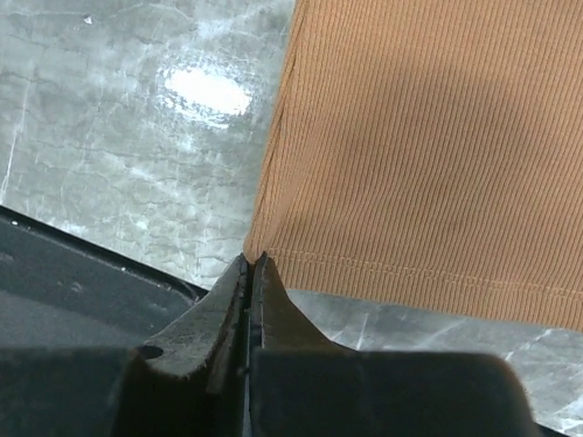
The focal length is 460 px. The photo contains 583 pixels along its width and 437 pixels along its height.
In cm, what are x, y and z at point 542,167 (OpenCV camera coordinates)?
(8.1, -1.6, 15.1)

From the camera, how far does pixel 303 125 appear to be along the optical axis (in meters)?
0.152

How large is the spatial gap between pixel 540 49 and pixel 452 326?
10.1cm

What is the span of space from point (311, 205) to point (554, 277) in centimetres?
8.9

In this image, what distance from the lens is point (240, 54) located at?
0.481 ft

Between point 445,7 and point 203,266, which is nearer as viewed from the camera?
point 445,7

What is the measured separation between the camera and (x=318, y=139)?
6.01 inches

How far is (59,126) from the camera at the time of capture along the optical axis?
0.531 feet

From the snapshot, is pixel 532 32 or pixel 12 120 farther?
pixel 12 120

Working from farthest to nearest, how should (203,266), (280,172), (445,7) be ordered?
(203,266) > (280,172) > (445,7)

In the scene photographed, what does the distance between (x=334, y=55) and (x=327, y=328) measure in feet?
0.339

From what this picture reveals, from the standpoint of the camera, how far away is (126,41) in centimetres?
14.8

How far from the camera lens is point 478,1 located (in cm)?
13.5

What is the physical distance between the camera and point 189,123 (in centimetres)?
15.7

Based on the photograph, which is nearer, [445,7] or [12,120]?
[445,7]

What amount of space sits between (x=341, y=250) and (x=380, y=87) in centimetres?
5.7

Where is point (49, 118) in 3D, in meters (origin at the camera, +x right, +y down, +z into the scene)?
(-0.088, -0.036, 0.161)

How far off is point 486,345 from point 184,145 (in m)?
0.137

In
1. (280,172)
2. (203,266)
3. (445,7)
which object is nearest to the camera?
(445,7)

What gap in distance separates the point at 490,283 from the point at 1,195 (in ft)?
0.618

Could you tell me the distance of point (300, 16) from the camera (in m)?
0.140

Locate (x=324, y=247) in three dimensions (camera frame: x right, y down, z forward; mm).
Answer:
(11, 10, 165)

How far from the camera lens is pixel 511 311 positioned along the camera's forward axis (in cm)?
17.0
